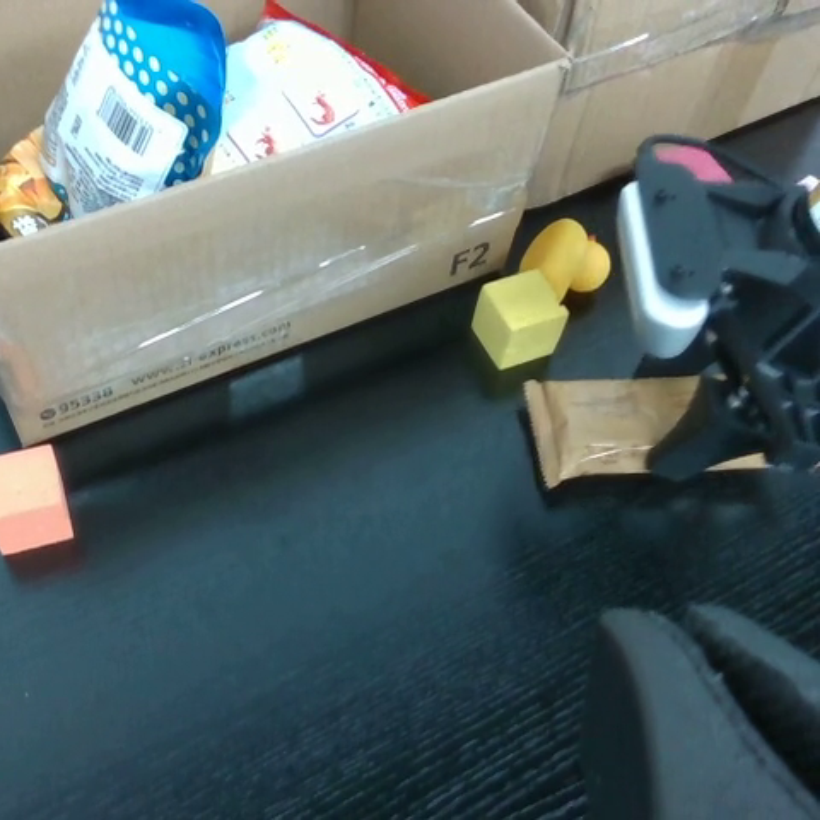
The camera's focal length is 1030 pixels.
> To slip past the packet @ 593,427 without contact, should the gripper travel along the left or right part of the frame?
left
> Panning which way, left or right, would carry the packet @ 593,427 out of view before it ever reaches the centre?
left
